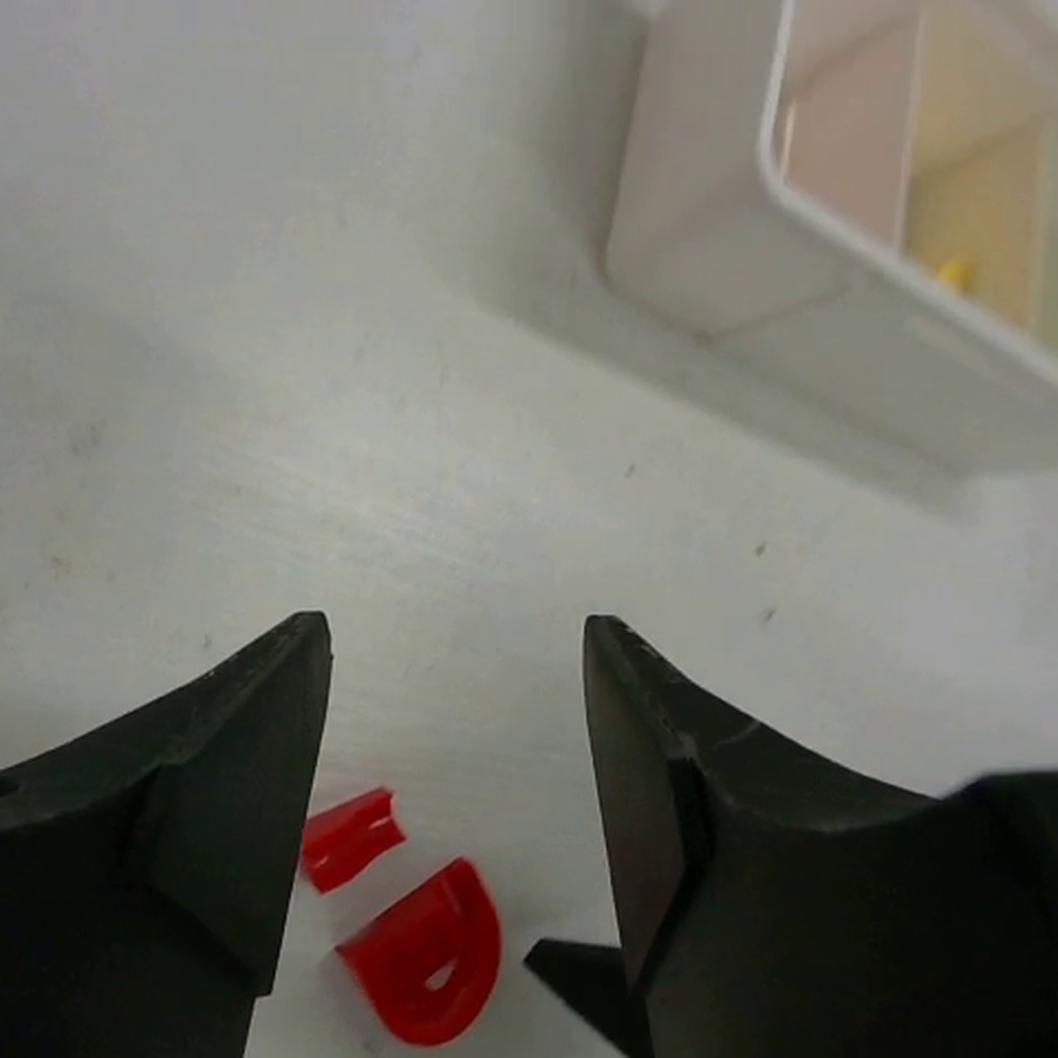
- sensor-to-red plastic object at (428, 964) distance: 9.9 inches
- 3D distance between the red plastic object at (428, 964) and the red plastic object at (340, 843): 1.8 inches
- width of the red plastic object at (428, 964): 1.8 inches
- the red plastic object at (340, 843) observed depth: 9.6 inches
